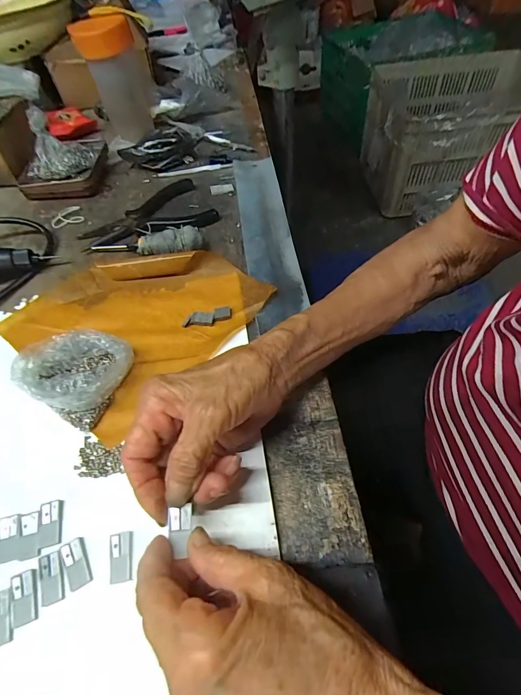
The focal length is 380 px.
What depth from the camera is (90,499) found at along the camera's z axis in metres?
0.260

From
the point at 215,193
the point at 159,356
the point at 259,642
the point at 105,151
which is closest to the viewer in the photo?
the point at 259,642

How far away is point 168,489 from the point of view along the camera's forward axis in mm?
211

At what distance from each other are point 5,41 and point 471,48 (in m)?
1.714

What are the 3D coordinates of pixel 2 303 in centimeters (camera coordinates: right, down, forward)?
(-26.6, -4.5, 38.8)

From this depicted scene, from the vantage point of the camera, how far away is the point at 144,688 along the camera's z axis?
0.656 ft

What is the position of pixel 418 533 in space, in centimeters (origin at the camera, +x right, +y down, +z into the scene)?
(15.9, 18.6, 37.8)

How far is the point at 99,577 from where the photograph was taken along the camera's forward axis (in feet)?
0.757

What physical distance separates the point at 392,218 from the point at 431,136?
339 millimetres

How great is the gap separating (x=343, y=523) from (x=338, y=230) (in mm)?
1378

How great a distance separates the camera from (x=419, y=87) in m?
1.528

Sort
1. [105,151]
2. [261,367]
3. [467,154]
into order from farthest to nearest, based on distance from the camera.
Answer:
[467,154], [105,151], [261,367]

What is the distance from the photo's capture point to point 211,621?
14.5cm

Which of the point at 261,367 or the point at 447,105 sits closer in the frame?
the point at 261,367

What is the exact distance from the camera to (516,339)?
238mm

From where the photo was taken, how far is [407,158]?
127.9cm

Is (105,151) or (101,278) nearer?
(101,278)

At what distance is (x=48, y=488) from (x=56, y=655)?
97 millimetres

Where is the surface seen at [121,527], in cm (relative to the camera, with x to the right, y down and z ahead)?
(-9.0, 11.8, 24.5)

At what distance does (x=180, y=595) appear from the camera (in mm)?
160

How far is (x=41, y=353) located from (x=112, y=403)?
0.067 m

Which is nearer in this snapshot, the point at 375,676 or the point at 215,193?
the point at 375,676

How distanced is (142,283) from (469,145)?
1382 mm
